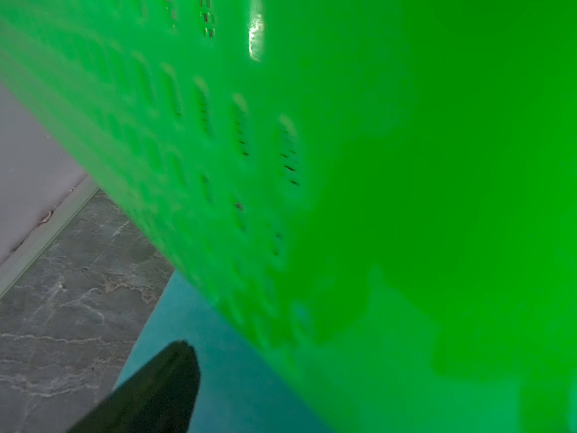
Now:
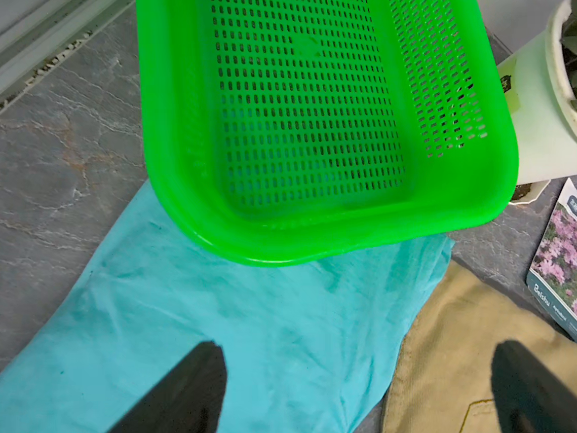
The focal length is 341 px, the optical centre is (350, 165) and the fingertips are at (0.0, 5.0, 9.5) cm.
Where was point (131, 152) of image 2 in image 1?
[79, 422]
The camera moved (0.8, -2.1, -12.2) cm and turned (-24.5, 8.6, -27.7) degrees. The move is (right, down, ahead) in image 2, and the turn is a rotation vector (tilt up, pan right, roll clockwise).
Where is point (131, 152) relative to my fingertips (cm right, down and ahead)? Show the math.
Same point in image 1: (79, 422)
Lens distortion: small
Corrected for the turn = (79, 422) rotated by (24.5, -8.6, 27.7) degrees = (-30, 109)
Parallax in x = -30 - 131 = -161 px
Pixels from centre = -30 - 350 = -380 px
Depth = (focal length * move right - pixels from centre * move ahead) / parallax = (341 * 0.8 - (-380) * (-12.2)) / (-161) = (272.8 - 4636) / (-161) = -4363.2 / (-161) = 27.1 cm
Right of the camera = (x - centre x) * depth / focal length = (131 - 350) * 27.1 / 341 = -17.4 cm
Down from the camera = (y - centre y) * depth / focal length = (152 - 165) * 27.1 / 341 = -1.0 cm
From the fingertips = (right, down, depth) - fingertips = (-17.4, -1.0, 27.1) - (0.0, 5.0, 9.5) = (-17.4, -6.0, 17.6) cm
Would closing now pinch that exact spot? no
